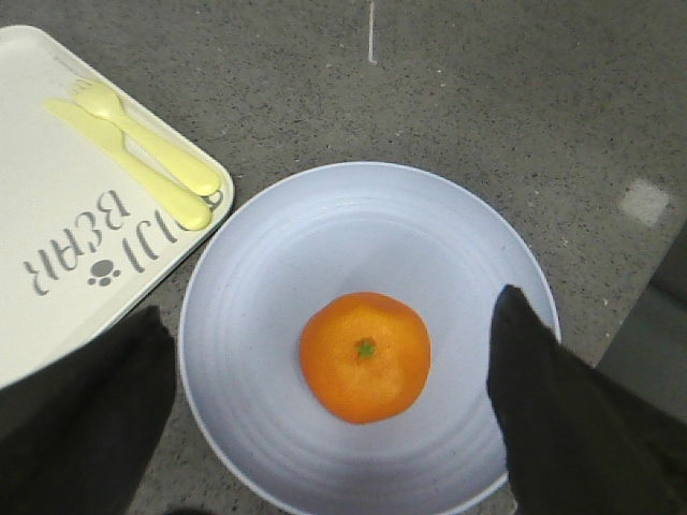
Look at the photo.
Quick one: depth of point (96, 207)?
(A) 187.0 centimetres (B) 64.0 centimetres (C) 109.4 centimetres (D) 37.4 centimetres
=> (D) 37.4 centimetres
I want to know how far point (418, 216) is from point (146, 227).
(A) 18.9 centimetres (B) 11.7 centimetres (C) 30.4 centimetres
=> (A) 18.9 centimetres
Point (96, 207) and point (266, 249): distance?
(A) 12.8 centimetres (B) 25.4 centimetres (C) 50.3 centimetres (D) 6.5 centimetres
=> (A) 12.8 centimetres
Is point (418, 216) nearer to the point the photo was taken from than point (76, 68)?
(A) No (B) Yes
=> (B) Yes
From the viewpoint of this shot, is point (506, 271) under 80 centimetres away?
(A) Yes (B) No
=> (A) Yes
